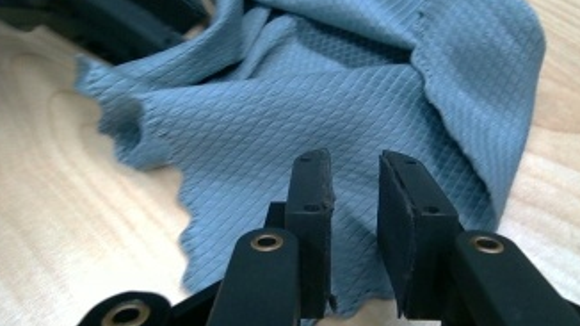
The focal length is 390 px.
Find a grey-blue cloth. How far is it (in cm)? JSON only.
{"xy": [362, 56], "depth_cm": 14.3}
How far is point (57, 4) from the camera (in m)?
0.111
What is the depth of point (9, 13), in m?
0.101
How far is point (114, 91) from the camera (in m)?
0.107
